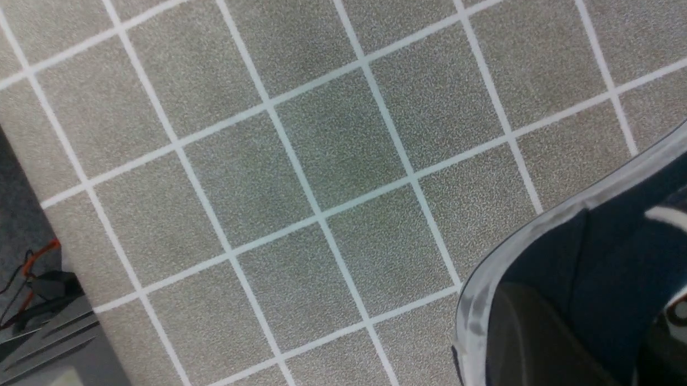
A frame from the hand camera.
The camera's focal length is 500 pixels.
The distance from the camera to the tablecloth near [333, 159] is 19.4 cm.
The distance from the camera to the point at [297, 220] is 19.8 cm.
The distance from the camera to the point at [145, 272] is 20.4 cm.
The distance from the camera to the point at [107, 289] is 20.6 cm.
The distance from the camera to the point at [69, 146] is 19.8 cm.
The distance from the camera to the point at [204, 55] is 19.0 cm.
